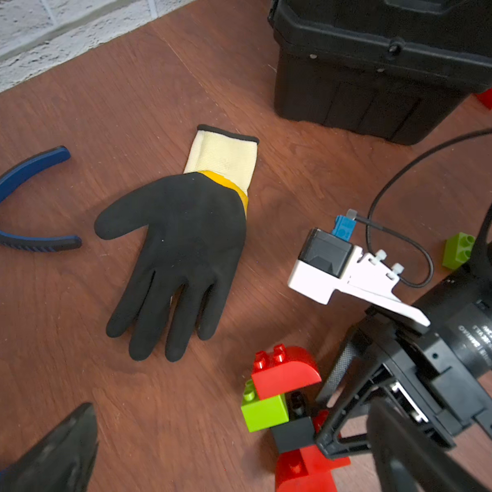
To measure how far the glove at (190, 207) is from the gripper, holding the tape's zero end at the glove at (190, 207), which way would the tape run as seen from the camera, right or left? Right.
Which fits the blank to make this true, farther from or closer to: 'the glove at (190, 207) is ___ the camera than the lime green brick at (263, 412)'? Farther from.
